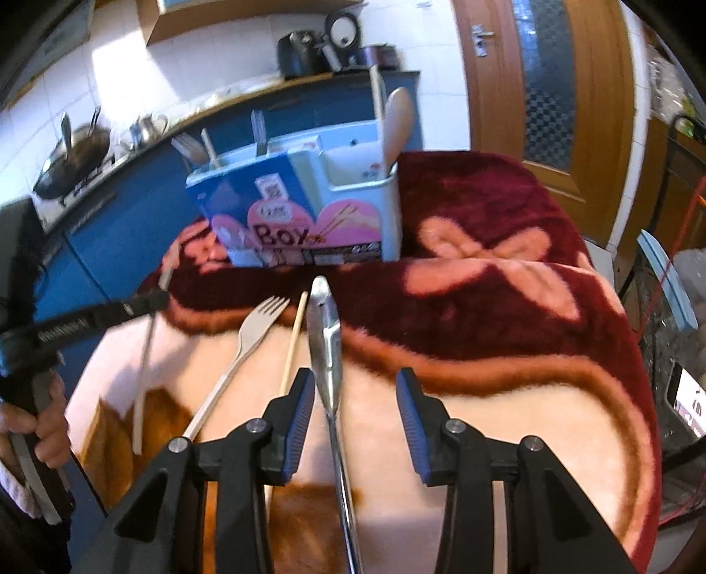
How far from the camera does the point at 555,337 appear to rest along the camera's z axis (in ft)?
0.47

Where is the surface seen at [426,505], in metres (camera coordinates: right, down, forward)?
(0.035, 0.096, 0.101)

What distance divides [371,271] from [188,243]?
31.5cm

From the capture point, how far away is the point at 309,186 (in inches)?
7.07

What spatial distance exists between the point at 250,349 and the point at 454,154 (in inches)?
17.43

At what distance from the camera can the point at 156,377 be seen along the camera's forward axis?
19.0cm

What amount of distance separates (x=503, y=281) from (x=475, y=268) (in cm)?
2.5

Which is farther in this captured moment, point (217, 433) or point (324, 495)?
point (217, 433)

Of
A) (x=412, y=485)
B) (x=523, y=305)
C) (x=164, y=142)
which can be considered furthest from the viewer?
(x=164, y=142)

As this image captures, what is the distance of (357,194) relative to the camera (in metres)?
0.19

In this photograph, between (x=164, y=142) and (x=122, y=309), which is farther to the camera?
(x=164, y=142)

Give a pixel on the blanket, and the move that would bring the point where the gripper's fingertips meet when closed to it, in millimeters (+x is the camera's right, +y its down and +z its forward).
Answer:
[486, 353], offset (80, -7, 22)

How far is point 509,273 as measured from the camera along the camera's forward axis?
18.6cm

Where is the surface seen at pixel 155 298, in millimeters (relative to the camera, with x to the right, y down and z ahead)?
(-149, -6, 163)

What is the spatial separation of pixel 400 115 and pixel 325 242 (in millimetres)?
120

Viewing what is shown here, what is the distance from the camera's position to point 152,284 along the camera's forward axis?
307 millimetres

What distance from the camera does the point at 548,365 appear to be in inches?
5.24
